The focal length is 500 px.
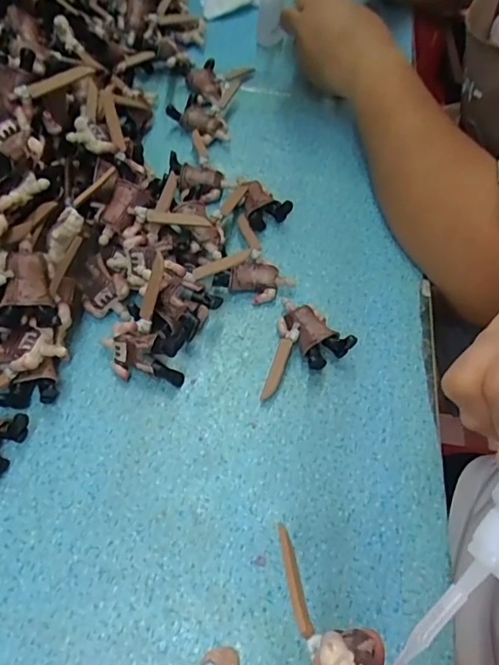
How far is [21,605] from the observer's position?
0.861ft

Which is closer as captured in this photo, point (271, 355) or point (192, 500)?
point (192, 500)

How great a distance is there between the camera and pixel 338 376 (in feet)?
1.14

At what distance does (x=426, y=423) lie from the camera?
331mm

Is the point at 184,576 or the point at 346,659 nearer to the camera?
the point at 346,659

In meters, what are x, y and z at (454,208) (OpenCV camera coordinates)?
(0.144, -0.087, 0.353)

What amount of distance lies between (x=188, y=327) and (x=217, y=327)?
0.03m

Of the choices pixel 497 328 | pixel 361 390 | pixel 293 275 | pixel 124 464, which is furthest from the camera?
pixel 293 275

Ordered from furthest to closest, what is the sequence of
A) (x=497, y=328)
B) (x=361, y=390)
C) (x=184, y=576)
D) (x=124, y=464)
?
(x=361, y=390)
(x=124, y=464)
(x=184, y=576)
(x=497, y=328)

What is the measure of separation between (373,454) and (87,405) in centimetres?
18.7

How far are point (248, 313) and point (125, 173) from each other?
0.442 feet

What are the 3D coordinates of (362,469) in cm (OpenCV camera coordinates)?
(7.1, 8.6, 31.3)

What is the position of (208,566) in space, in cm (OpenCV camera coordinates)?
(-2.3, 13.0, 27.7)

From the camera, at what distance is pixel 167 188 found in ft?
1.16

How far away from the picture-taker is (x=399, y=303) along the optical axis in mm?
382

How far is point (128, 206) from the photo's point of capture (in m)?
0.35

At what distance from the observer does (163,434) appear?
318mm

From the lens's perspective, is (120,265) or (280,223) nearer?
(120,265)

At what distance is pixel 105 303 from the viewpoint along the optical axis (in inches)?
13.69

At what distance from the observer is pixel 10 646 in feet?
0.83

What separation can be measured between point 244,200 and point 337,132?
0.14 meters

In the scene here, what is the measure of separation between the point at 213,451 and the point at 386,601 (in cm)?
12.9

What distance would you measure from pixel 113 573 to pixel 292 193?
322mm
